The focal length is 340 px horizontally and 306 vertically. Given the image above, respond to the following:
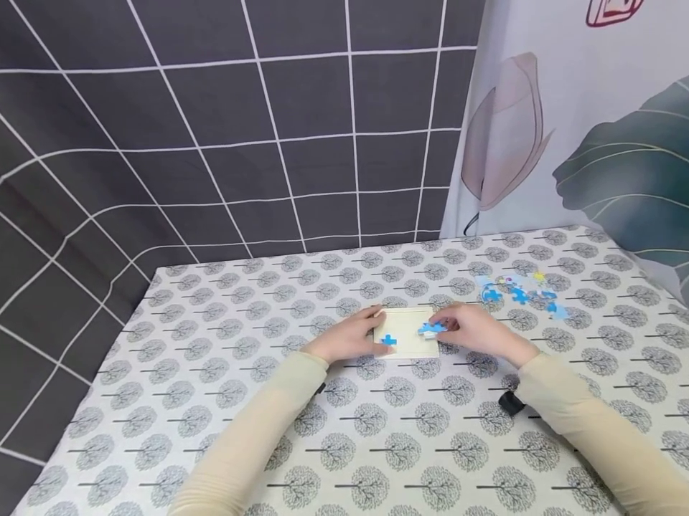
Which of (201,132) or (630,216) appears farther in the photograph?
(630,216)

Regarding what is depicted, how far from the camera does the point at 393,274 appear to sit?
0.696 metres

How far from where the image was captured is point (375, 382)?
53.0 centimetres

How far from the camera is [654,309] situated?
0.552 metres

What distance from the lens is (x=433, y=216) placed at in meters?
0.706

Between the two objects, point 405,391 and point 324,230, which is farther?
point 324,230

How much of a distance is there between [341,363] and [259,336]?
0.165m

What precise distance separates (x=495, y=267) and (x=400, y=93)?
1.336 ft

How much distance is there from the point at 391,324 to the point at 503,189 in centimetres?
36.9

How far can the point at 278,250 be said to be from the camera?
76.2cm

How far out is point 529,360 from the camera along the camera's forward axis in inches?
16.52

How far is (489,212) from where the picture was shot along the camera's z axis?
70.1 cm

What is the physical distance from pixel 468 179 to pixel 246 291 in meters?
0.517

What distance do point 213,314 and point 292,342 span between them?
0.595 ft

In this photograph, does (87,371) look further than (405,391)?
Yes

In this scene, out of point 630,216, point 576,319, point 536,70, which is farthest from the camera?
point 630,216

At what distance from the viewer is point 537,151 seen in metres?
0.596

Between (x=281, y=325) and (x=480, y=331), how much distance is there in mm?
350

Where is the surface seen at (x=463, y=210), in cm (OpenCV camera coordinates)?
(25.4, -11.2, 70.8)

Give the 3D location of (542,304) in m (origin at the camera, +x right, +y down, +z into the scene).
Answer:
(0.359, 0.094, 0.591)

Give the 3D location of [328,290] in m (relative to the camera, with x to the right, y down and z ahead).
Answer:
(-0.032, 0.073, 0.688)

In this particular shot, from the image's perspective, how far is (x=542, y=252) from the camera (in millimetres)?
682

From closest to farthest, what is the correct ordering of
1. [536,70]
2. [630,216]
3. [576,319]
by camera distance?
[536,70] → [576,319] → [630,216]
